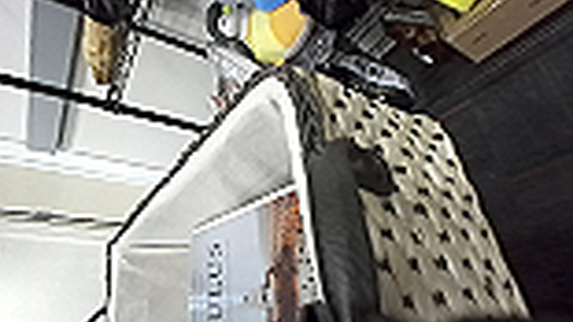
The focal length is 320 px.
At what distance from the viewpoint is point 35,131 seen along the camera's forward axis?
1.483 meters

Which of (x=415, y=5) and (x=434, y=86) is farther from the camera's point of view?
(x=434, y=86)

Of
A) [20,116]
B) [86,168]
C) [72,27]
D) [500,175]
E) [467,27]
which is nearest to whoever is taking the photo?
[467,27]

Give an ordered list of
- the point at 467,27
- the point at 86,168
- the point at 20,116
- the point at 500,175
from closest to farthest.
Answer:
1. the point at 467,27
2. the point at 500,175
3. the point at 20,116
4. the point at 86,168

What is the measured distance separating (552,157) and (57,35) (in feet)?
5.317

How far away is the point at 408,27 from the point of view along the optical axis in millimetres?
872

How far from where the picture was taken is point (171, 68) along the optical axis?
1.352 m

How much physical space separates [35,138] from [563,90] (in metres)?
2.038

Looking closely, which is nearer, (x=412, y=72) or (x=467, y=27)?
(x=467, y=27)

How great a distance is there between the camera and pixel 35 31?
44.74 inches

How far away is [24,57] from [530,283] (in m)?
1.816

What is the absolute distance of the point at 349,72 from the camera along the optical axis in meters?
0.945

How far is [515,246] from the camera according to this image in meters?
0.864

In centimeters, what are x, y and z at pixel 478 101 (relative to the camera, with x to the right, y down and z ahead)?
(60.9, -18.8, 102.6)

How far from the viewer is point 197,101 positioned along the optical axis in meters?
1.523

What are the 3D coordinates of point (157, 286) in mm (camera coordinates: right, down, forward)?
(-172, 168, 427)

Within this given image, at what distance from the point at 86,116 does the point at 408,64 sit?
1.463 meters

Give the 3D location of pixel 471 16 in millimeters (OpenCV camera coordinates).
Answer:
(416, -325, 727)

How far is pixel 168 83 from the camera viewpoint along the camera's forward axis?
4.627 feet

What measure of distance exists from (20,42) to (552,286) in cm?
183.0

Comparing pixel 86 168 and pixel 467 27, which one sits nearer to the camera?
pixel 467 27

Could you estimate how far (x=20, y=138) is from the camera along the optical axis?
1.546m

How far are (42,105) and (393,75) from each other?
4.687ft
